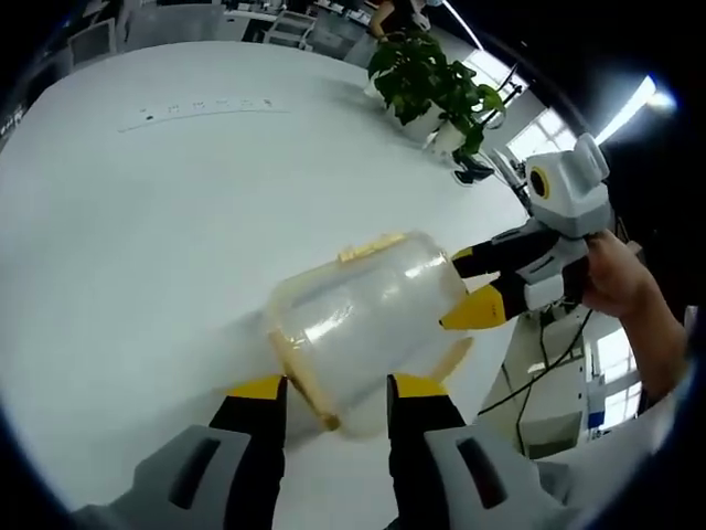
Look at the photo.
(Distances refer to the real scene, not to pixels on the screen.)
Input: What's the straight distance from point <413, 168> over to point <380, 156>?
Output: 8.5 cm
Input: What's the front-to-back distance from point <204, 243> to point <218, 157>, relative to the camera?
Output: Roughly 4.4 cm.
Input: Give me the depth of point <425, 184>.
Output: 42.3 cm.
